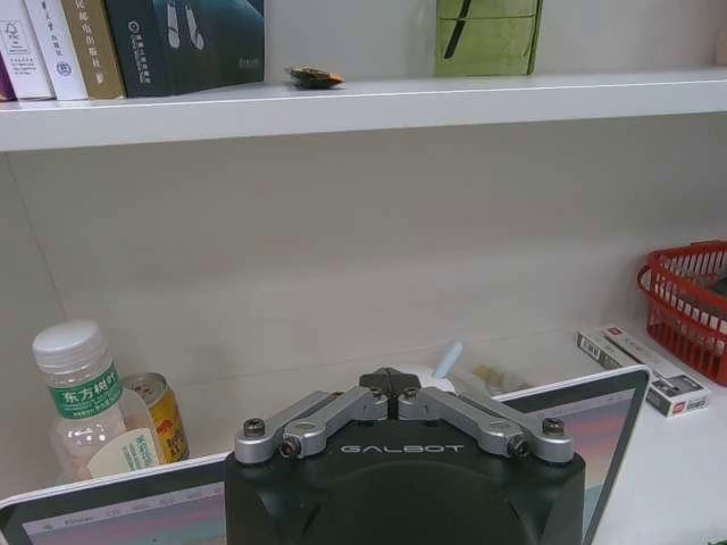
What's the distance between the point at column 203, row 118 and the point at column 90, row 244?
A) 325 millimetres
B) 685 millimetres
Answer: A) 325 millimetres
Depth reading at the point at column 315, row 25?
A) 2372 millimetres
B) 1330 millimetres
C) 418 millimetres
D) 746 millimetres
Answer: C) 418 millimetres
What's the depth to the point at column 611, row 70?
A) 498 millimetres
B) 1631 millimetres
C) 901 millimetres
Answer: A) 498 millimetres
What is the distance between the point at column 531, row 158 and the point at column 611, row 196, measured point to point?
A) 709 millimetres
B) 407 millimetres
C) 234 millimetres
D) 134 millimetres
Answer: D) 134 millimetres
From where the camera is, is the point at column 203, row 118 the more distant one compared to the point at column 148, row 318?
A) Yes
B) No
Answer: B) No
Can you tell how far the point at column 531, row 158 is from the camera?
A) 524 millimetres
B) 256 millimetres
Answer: A) 524 millimetres
